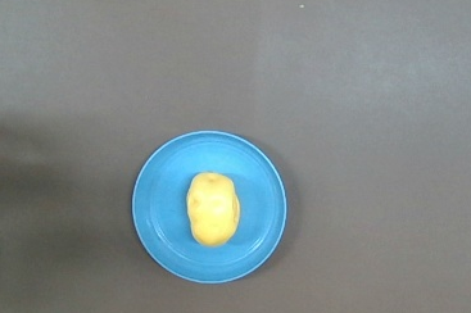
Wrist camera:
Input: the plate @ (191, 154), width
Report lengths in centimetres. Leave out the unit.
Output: 19.8
